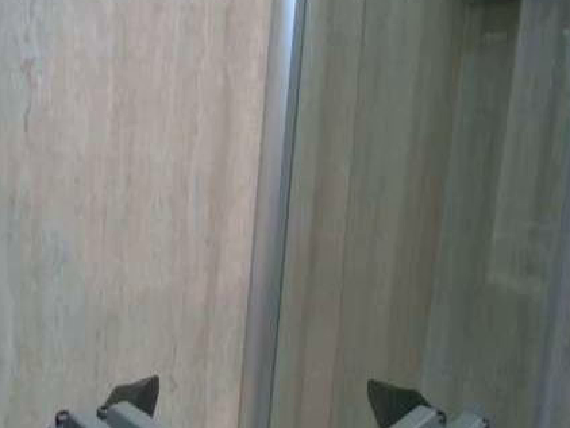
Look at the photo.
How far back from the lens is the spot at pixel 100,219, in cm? The camera is 49.4 cm from the spot at pixel 100,219.
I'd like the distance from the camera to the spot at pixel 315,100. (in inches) Looks like 26.3 in.
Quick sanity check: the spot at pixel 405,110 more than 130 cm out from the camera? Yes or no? No.
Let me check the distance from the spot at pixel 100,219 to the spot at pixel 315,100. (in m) Estimated: 0.336 m.
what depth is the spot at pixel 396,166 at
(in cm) 60.1 cm from the camera.
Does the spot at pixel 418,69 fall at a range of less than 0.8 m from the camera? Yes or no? Yes.
